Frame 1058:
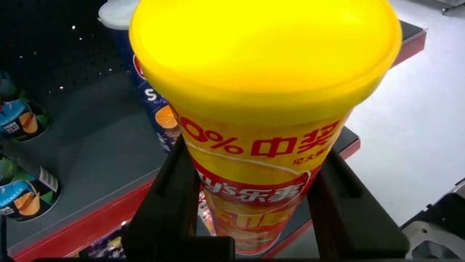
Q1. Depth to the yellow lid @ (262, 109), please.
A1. Its depth is about 4.4 centimeters.

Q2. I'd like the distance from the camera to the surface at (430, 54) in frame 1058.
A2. Roughly 210.2 centimeters from the viewpoint.

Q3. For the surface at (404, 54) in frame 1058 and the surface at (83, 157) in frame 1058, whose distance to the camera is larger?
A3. Looks like the surface at (404, 54) in frame 1058.

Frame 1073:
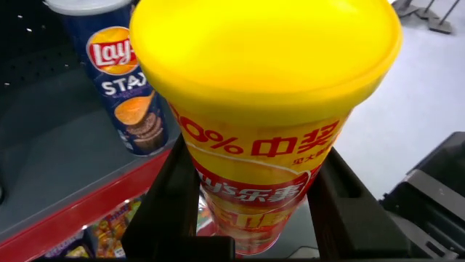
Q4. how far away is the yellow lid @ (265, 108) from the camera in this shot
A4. It's about 4.3 centimeters away.

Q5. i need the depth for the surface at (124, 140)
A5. It's roughly 31.9 centimeters from the lens.

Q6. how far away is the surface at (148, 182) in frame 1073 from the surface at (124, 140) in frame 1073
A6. About 6.8 centimeters.

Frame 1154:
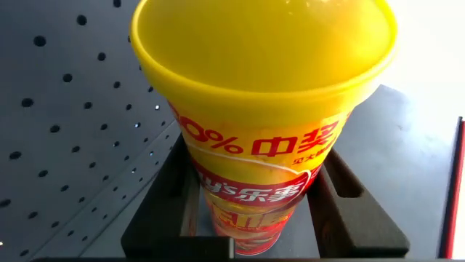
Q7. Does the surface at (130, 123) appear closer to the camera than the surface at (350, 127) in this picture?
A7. yes

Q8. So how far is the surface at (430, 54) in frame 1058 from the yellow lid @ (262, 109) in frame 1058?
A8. Roughly 280.4 centimeters.

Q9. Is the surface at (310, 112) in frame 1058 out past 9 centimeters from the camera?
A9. no

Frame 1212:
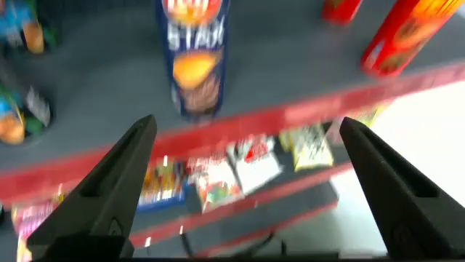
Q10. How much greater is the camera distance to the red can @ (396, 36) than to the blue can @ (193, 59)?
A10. Roughly 10.6 centimeters.

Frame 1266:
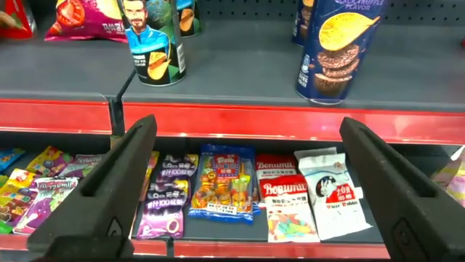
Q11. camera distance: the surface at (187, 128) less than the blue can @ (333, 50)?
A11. no

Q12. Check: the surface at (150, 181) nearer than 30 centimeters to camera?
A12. no

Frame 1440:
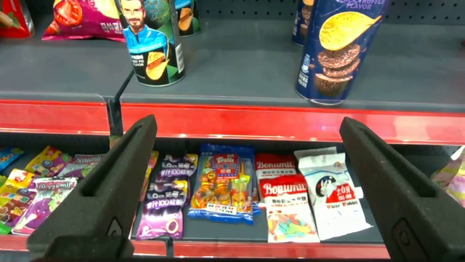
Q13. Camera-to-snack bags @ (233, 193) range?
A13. It's about 61.8 centimeters away.

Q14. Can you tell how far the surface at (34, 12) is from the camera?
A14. Approximately 44.3 centimeters.

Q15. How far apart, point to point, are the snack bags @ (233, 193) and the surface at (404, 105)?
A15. Estimated: 43.6 centimeters.

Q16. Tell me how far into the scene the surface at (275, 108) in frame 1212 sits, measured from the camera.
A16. I'd say 32.0 centimeters.

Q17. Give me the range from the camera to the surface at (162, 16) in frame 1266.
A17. It's 25.4 centimeters away.

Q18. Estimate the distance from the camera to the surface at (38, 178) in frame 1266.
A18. I'd estimate 69.8 centimeters.

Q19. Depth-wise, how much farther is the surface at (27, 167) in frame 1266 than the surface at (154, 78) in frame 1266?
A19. By about 41.2 centimeters.

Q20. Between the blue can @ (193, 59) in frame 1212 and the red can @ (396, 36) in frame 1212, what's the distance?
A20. Around 28.9 centimeters, point to point.

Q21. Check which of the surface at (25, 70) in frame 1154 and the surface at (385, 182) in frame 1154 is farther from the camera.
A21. The surface at (385, 182) in frame 1154 is the farther one.

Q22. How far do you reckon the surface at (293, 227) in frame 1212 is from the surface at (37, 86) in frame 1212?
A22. ~114.3 centimeters

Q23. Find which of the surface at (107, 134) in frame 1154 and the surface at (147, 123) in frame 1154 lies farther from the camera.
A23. The farther one is the surface at (147, 123) in frame 1154.

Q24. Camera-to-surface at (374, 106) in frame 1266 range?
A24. It's roughly 28.3 centimeters from the lens.

